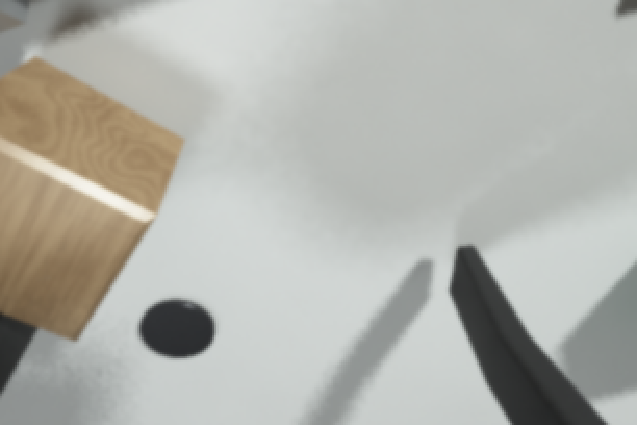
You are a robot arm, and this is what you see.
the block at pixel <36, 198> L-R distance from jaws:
3.3 centimeters to the left
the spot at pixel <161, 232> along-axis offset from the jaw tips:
0.8 centimeters
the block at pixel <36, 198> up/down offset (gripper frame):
4.0 centimeters up
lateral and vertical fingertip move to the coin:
2.2 centimeters to the left and 2.4 centimeters down
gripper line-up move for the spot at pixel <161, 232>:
2.3 centimeters to the left and 0.7 centimeters up
